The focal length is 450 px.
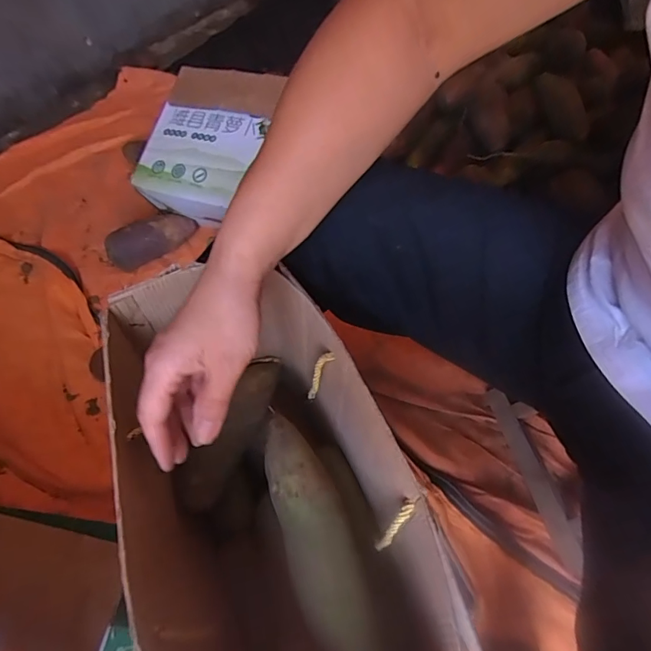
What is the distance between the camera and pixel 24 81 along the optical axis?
109.5 cm

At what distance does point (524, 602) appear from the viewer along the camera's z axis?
546mm

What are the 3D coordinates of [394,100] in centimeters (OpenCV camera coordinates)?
(4.6, -14.9, 29.7)

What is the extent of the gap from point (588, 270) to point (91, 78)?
138.0 cm

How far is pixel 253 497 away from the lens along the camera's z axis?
1.477 feet

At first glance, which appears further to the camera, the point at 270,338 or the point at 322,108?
the point at 270,338

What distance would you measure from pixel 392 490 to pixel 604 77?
1067 millimetres

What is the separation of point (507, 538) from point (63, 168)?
1188 mm

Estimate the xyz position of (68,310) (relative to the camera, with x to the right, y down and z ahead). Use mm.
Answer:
(-468, -27, 818)

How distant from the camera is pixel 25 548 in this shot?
0.481 metres

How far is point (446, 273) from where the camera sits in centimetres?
41.0

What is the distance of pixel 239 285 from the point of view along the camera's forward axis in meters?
0.281

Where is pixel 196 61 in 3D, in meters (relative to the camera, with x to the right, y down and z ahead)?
(-0.404, -0.829, 1.408)

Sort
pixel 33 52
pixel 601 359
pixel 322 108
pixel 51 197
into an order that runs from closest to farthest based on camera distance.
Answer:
pixel 322 108 < pixel 601 359 < pixel 51 197 < pixel 33 52

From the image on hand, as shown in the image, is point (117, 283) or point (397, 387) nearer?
point (397, 387)

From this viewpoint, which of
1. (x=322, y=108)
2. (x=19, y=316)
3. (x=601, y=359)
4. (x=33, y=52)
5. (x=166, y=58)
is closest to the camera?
(x=322, y=108)

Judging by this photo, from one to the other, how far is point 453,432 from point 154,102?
122.1cm

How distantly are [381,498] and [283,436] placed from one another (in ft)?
0.342

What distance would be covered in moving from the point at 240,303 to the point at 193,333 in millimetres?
34

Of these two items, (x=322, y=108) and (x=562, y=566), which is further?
(x=562, y=566)

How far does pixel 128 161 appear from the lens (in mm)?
1038

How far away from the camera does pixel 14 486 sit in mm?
662

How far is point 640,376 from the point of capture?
0.958 ft
